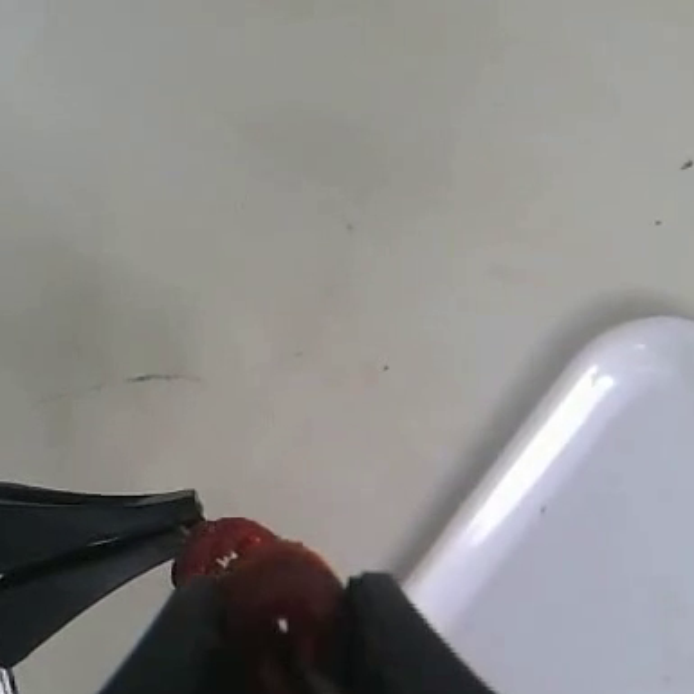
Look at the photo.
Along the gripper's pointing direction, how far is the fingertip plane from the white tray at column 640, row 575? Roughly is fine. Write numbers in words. Twelve centimetres.
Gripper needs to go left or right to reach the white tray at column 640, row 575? Right.
